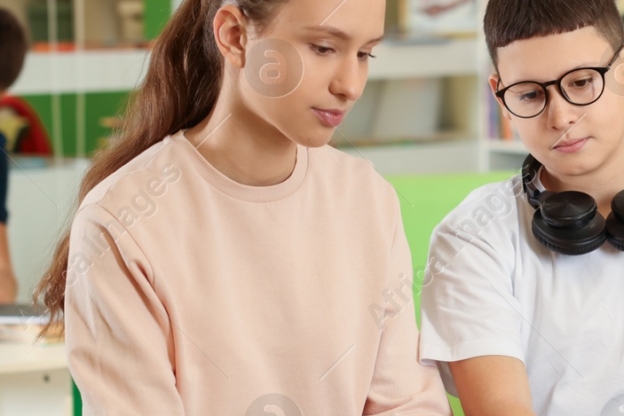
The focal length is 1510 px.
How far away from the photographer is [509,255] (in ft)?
6.16

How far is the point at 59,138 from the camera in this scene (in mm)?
5066

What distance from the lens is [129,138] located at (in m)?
1.83

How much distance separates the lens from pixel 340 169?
1830mm

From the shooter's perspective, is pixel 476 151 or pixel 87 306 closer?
pixel 87 306

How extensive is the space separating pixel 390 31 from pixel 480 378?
382 cm

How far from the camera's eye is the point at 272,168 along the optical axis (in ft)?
5.77

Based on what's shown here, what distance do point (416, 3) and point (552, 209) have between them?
3.70 meters

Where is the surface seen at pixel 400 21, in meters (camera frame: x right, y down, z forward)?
(0.32, -0.68, 5.50)

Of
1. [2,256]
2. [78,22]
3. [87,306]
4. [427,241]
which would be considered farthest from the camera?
[78,22]

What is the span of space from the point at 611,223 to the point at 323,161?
360 millimetres

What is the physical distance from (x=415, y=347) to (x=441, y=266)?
0.38 feet

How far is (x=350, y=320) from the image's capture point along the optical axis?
5.70ft

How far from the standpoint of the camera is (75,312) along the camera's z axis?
1.62m

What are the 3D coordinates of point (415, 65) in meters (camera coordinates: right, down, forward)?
(0.37, -0.51, 5.40)

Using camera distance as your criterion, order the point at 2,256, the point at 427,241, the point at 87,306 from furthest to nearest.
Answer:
the point at 2,256
the point at 427,241
the point at 87,306

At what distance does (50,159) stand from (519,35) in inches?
134

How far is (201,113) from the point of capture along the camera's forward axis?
6.01ft

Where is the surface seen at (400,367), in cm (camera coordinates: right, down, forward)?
(10, 19, 179)

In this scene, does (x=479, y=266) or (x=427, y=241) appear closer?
(x=479, y=266)

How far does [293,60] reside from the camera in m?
1.65

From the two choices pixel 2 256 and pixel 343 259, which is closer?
pixel 343 259

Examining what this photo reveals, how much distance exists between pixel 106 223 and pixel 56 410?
147 centimetres
